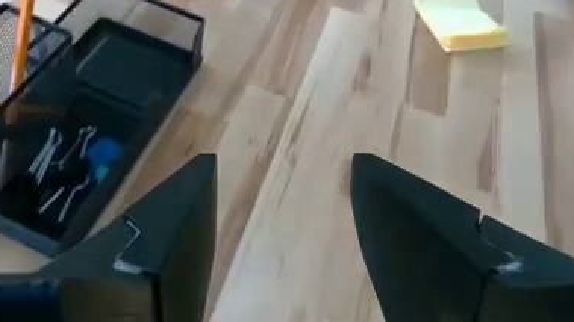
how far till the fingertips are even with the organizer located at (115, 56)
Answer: 323 millimetres
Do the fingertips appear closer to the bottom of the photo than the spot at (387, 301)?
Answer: No
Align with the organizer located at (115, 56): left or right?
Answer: Left
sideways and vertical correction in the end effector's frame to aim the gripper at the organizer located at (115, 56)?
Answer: Left by 129 millimetres, then down by 62 millimetres
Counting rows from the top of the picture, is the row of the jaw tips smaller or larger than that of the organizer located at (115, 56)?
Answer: Larger
